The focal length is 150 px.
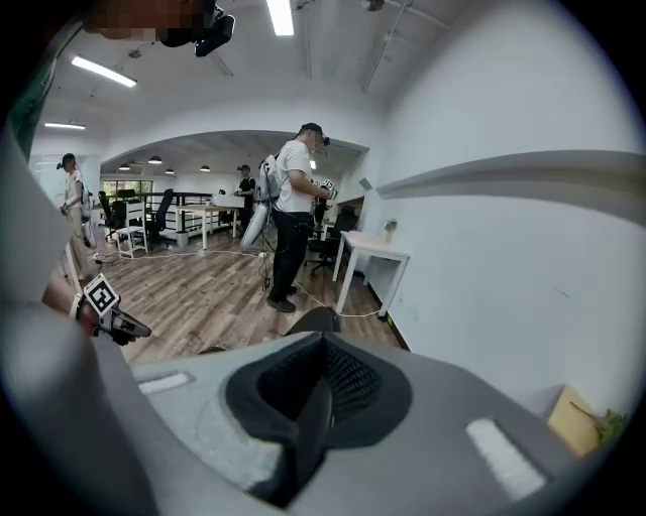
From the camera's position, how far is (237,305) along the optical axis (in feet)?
4.43

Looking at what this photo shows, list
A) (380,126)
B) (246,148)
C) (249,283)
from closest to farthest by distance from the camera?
(249,283), (380,126), (246,148)

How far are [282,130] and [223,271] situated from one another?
7.855 ft

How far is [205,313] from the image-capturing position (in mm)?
1122

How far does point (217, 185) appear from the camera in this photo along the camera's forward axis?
6.07 meters

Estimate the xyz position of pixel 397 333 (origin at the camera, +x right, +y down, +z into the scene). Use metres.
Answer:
(0.710, 0.733, 1.324)

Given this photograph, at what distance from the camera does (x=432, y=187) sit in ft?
3.74

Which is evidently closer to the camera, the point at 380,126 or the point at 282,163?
the point at 282,163

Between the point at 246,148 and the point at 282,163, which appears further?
the point at 246,148

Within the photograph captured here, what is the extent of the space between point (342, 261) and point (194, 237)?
345.6 centimetres

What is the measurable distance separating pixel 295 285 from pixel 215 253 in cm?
167.4

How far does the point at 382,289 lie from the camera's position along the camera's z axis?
6.011 ft

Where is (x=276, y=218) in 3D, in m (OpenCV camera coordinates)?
(-0.426, -0.354, 1.270)

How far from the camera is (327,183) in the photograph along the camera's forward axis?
4.226 feet

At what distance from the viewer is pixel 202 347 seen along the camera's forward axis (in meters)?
0.82

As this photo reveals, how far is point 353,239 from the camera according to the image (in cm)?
154.8

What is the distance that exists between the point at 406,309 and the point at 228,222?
4.63 meters

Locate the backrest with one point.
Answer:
[313, 320]
